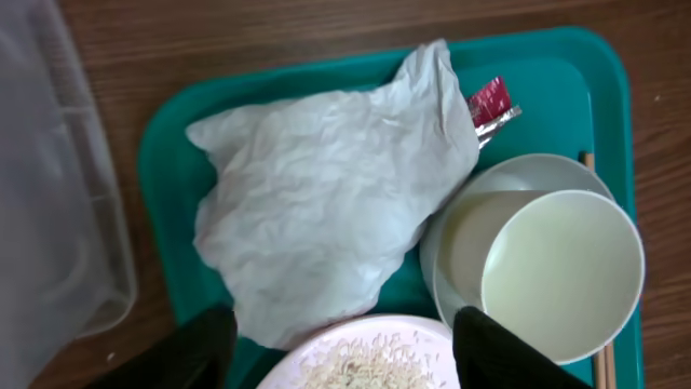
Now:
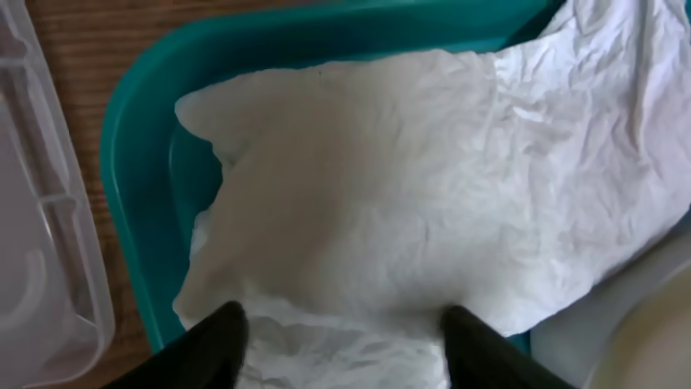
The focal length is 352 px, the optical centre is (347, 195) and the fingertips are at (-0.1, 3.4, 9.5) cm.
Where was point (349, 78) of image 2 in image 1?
[290, 108]
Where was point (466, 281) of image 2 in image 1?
[364, 209]
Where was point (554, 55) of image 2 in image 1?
[401, 91]
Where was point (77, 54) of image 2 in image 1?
[114, 102]
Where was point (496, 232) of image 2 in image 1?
[376, 181]
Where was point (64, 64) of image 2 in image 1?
[106, 109]
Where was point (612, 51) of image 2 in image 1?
[427, 88]
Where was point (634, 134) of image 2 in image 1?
[442, 128]
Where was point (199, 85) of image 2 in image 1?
[200, 117]
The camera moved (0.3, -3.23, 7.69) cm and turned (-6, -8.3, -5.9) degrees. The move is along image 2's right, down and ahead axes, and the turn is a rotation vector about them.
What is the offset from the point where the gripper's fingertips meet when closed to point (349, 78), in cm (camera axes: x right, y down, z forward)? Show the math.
Match in image 1: (290, 108)
Lens distortion: small, but there's too little parallax to triangulate reliably
Depth by eye ≈ 8.9 cm
Right of the camera = (x − centre x) × depth ÷ focal length = (349 − 347) × 8.9 ÷ 352 = 0.1 cm
Down from the camera = (y − centre y) × depth ÷ focal length = (78 − 195) × 8.9 ÷ 352 = -3.0 cm
Offset = (right, down, depth) − fingertips = (0.1, -3.0, 8.9) − (-0.1, 3.4, 9.5) = (0.2, -6.4, -0.6) cm
Between the fingers? no
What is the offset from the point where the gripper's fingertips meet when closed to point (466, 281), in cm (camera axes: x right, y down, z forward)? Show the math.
Match in image 1: (364, 209)
Lens distortion: small
With the camera's turn undone = (364, 209) rotated by (6, 8.3, 5.9) degrees = (416, 176)
Shift in y = 176 − 281 = -105 px
Pixels from centre = 176 − 195 = -19 px
Depth = (focal length × move down − pixels from centre × move ahead) ÷ shift = (352 × (-3.23) − (-19) × 7.69) ÷ (-105) = (-1136.96 − (-146.11)) ÷ (-105) = -990.85 ÷ (-105) = 9.4 cm
Right of the camera = (x − centre x) × depth ÷ focal length = (466 − 347) × 9.4 ÷ 352 = 3.2 cm
Down from the camera = (y − centre y) × depth ÷ focal length = (281 − 195) × 9.4 ÷ 352 = 2.3 cm
Offset = (right, down, depth) − fingertips = (3.2, 2.3, 9.4) − (-0.1, 3.4, 9.5) = (3.3, -1.1, -0.1) cm
Between the fingers? maybe
